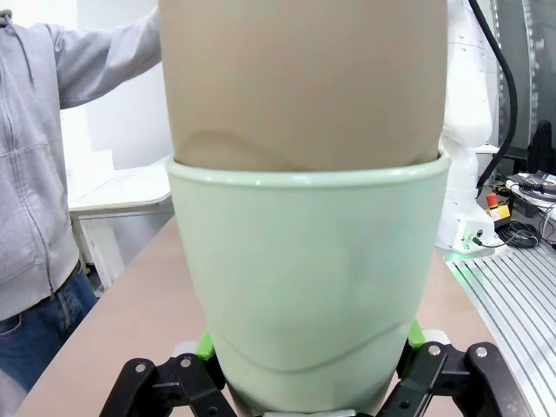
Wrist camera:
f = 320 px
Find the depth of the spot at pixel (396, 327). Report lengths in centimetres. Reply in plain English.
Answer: The z-distance from the camera to the spot at pixel (396, 327) is 7.9 cm.
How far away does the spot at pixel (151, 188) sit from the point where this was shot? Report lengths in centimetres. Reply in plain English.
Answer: In this image, the depth of the spot at pixel (151, 188) is roughly 116.9 cm.
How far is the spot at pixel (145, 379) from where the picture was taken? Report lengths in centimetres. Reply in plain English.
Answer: From the lens, the spot at pixel (145, 379) is about 8.3 cm away.
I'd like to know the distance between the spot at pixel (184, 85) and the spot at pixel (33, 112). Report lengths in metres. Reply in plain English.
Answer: The spot at pixel (33, 112) lies at a distance from the spot at pixel (184, 85) of about 0.581 m.
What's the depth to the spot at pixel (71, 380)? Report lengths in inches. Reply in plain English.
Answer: The z-distance from the camera to the spot at pixel (71, 380) is 12.1 in.
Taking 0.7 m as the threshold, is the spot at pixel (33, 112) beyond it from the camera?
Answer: No.
